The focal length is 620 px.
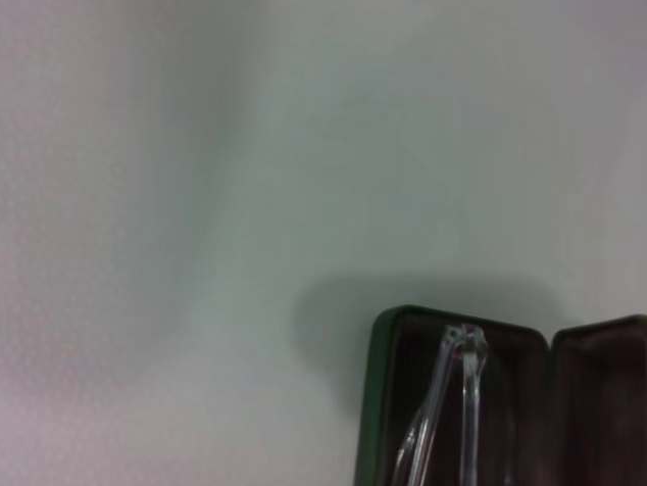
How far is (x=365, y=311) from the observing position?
237 mm

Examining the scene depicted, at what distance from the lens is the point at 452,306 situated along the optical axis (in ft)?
0.82

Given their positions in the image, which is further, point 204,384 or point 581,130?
point 581,130

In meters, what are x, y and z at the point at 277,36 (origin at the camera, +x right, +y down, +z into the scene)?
(-0.018, -0.082, 0.246)

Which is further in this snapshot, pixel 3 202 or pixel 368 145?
pixel 368 145

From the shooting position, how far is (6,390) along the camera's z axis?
0.19 meters

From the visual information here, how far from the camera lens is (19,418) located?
0.19 m

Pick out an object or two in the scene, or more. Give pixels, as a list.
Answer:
- open case (521,411)

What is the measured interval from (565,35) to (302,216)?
168 millimetres

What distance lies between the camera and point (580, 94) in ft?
0.97

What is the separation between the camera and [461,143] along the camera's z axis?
26.7 centimetres

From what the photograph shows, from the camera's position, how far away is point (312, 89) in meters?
0.25

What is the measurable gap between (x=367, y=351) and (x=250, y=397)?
1.89 inches

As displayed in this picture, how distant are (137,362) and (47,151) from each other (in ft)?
0.25

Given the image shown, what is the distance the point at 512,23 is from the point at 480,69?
3.3 centimetres

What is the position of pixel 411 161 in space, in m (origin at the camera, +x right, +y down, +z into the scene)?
(0.037, -0.034, 0.256)

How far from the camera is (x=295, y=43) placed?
249 millimetres
